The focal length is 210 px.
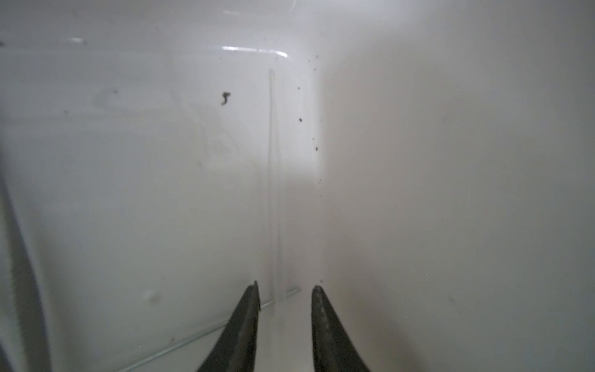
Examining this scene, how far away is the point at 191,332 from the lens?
0.096 metres

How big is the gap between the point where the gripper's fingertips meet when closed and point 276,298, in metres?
0.017

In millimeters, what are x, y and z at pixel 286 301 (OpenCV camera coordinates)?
(1, 61, 111)

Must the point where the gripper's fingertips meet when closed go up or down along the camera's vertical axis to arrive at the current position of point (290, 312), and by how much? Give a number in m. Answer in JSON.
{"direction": "down", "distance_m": 0.018}

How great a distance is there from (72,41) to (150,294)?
0.283ft

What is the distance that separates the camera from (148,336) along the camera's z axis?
0.089 meters

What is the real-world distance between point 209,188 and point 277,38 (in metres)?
0.061

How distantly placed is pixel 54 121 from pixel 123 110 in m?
0.019

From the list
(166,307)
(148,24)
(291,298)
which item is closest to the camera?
(148,24)

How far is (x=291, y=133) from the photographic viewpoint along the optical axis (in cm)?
9.4

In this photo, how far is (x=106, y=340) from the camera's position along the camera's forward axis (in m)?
0.083

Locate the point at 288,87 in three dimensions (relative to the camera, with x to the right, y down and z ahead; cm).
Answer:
(0.1, -3.6, 8.8)

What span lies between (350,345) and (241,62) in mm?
96

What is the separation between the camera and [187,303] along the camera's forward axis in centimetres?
9.3

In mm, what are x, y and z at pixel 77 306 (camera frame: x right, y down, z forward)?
(-77, 44, 77)

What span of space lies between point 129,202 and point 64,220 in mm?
20

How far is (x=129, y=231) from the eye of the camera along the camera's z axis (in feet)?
0.253

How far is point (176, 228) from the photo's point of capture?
8.4cm

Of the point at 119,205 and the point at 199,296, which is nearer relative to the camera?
the point at 119,205

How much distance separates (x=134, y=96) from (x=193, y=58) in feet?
0.075

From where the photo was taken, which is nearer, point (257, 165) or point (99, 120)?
point (99, 120)

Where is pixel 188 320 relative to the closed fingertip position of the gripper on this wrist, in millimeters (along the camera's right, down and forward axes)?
(-43, 9, 0)

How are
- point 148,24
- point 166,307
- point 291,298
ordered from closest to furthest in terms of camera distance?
point 148,24 < point 166,307 < point 291,298

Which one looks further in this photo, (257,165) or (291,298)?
(291,298)

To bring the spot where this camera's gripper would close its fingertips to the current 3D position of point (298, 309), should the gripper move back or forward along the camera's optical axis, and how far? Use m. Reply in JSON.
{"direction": "forward", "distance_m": 0.022}

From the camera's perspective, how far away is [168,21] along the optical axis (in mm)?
65

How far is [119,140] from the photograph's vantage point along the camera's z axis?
0.070m
